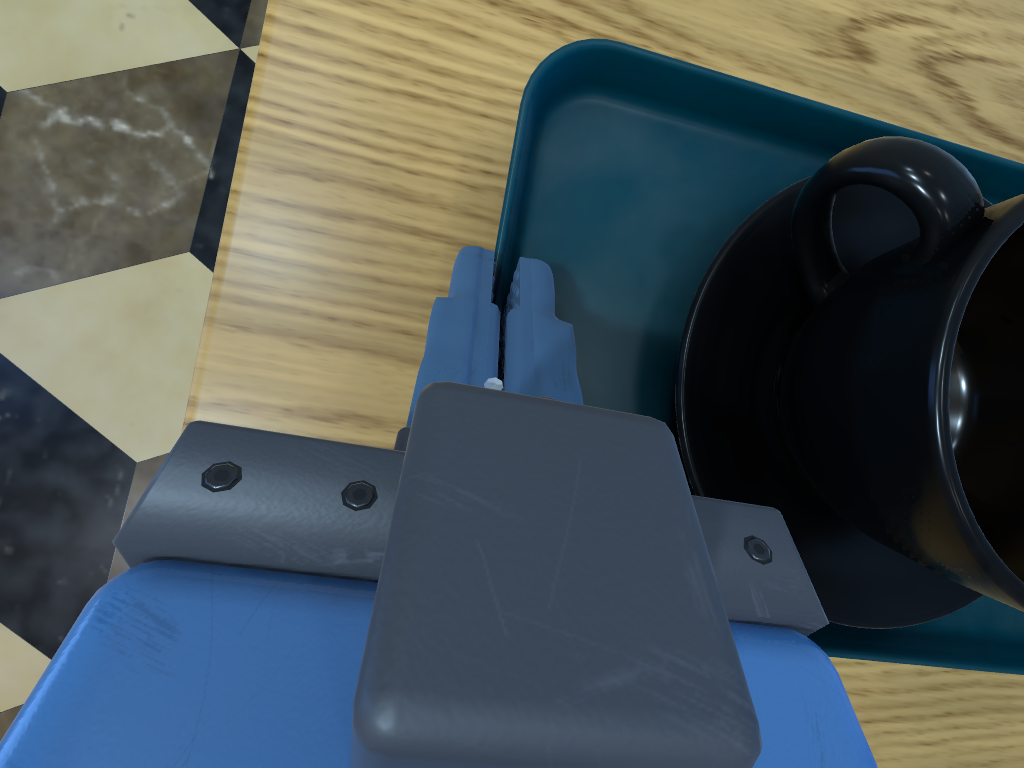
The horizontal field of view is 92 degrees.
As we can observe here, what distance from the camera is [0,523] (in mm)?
825

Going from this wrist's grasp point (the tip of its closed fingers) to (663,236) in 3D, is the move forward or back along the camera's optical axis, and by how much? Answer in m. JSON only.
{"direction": "forward", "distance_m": 0.022}

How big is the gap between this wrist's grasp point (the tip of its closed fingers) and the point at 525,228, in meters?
0.029

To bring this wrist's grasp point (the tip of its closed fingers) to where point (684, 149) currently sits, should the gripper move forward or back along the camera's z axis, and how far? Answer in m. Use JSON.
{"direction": "forward", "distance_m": 0.024}

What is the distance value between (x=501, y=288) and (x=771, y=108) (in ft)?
0.378

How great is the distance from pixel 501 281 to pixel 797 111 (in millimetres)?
121

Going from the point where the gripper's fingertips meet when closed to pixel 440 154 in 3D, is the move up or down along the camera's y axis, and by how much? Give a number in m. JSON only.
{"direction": "up", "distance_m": 0.066}

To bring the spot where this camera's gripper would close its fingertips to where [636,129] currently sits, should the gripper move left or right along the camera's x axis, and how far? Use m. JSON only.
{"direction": "right", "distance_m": 0.049}

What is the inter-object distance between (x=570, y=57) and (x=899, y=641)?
0.236 metres

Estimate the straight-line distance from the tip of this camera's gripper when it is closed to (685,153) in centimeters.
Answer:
9.0

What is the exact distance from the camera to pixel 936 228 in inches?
4.31

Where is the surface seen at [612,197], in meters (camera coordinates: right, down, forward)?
(0.036, -0.066, 0.174)

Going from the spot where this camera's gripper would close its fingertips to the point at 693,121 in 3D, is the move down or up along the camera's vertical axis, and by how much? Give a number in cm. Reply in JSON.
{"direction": "up", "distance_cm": 6.6}

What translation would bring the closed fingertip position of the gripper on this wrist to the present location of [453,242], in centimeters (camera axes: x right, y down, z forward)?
(-2.0, -3.0, 5.0)

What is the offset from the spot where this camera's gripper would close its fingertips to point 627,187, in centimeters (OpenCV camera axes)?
(4.6, -4.1, 2.0)

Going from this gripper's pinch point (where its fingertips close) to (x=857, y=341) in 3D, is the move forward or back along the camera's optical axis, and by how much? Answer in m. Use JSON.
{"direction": "back", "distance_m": 0.032}

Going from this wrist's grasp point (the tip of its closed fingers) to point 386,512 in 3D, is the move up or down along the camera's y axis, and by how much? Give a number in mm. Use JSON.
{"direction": "down", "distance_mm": 47}

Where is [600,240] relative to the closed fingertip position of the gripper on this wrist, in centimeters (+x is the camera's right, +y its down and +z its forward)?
(3.6, -2.1, 1.8)

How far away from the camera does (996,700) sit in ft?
0.812

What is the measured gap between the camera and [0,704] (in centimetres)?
82.2
